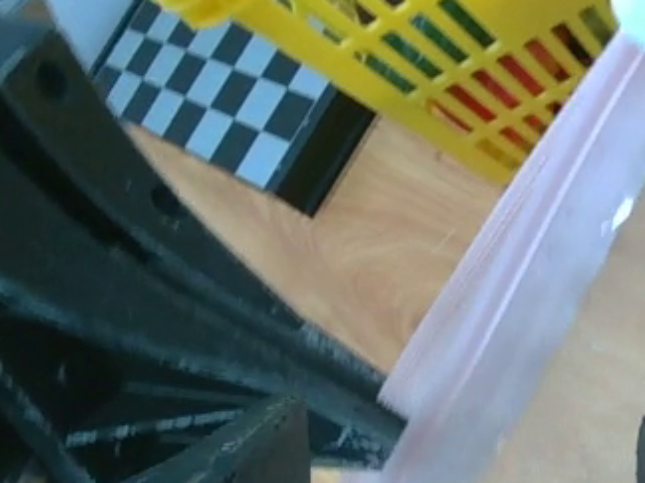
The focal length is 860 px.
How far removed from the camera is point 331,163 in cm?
61.2

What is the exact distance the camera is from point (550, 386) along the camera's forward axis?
0.44m

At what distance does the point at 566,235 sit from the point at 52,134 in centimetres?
10.2

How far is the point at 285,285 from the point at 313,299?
0.03m

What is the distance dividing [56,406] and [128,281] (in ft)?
0.12

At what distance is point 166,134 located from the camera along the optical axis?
2.323 ft

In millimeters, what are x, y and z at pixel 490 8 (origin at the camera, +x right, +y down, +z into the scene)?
(75, -103, 379)

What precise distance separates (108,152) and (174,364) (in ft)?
0.15

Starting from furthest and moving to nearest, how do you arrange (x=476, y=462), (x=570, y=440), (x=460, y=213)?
(x=460, y=213)
(x=570, y=440)
(x=476, y=462)

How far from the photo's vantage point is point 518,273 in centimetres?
18.0

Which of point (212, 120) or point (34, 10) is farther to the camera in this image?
point (212, 120)

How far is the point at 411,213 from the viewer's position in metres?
0.56

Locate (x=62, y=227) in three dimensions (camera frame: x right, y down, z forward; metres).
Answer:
(-0.047, -0.002, 0.173)

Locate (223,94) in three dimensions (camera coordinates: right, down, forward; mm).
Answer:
(-69, -109, 679)

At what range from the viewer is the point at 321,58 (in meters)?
0.39

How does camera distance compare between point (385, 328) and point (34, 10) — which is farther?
point (385, 328)

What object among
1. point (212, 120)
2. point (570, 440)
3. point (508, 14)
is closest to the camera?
point (508, 14)

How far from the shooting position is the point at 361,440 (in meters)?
0.19

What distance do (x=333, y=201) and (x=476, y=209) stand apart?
121mm

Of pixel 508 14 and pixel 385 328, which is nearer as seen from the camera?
pixel 508 14

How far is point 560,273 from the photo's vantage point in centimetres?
18.1

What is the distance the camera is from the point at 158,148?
0.78 meters

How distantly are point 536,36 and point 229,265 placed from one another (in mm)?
257
